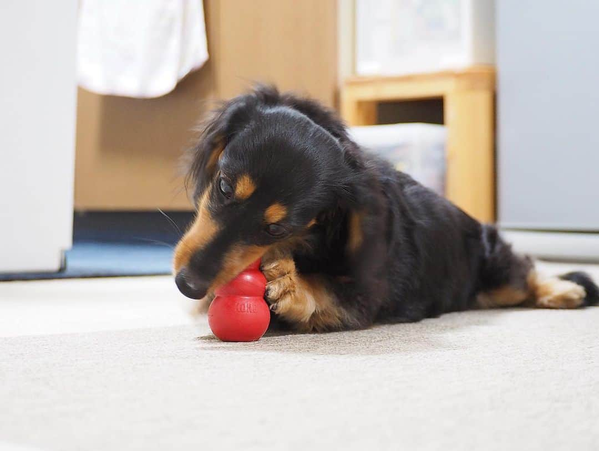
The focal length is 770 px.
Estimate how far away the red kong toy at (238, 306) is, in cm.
129.8
